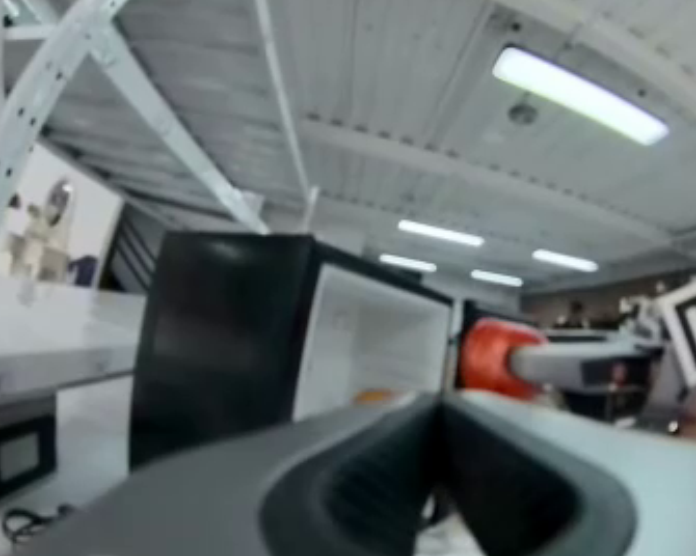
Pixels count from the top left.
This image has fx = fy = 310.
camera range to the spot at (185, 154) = 0.620 meters
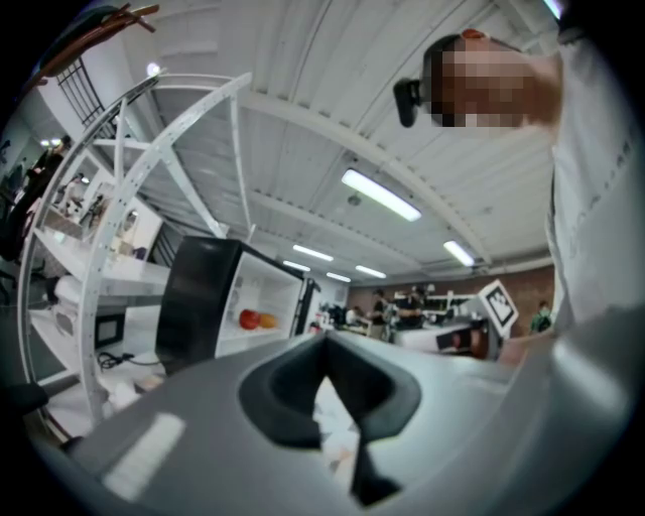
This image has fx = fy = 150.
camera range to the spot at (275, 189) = 2.628 meters
